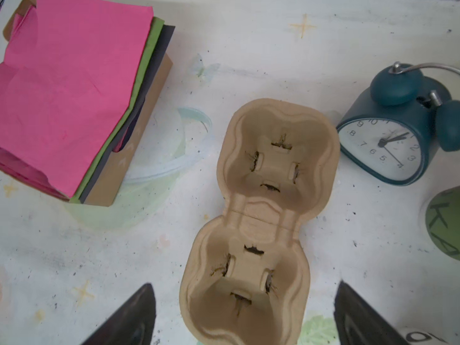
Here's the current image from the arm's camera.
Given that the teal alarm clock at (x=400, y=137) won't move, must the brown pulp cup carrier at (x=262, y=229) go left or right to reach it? right
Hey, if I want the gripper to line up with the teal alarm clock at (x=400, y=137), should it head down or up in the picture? up
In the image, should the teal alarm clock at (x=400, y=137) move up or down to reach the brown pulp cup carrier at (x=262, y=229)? down
